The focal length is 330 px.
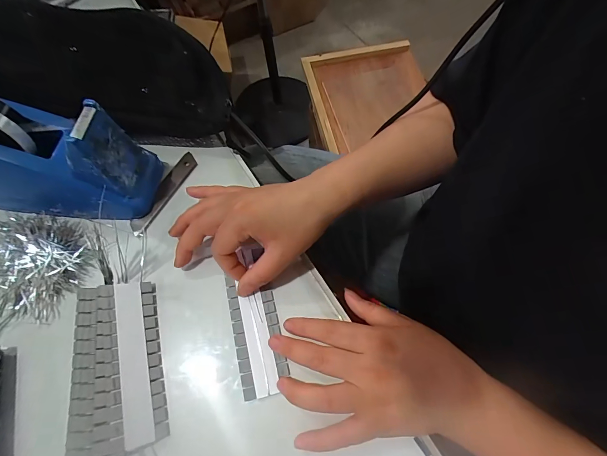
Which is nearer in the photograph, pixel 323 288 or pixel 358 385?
pixel 358 385

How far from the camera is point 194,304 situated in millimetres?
295

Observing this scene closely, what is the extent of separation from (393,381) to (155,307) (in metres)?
0.21

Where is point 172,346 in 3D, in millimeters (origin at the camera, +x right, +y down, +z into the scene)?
(-113, 102, 281)

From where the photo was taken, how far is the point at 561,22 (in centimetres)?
18.9

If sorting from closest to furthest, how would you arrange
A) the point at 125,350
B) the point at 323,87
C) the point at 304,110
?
1. the point at 125,350
2. the point at 323,87
3. the point at 304,110

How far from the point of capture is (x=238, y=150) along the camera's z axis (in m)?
0.37

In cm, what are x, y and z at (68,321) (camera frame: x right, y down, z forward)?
(-21.0, 8.3, 29.2)

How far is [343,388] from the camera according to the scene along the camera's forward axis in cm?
23.9

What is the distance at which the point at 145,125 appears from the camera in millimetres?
345

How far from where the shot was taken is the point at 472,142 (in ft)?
0.89

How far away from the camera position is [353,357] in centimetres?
24.6

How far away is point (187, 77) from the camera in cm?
32.4

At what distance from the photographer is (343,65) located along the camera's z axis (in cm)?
86.8

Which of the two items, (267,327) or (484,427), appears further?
(267,327)

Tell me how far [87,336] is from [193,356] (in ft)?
0.27

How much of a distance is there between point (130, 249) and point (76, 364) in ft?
0.35

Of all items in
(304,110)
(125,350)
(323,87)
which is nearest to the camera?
(125,350)

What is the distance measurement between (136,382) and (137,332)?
0.127ft

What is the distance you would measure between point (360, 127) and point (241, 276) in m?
0.62

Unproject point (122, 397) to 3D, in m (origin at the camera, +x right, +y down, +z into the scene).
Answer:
(-0.139, 0.130, 0.250)

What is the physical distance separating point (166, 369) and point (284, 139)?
1142mm

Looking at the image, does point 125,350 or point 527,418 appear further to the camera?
point 125,350
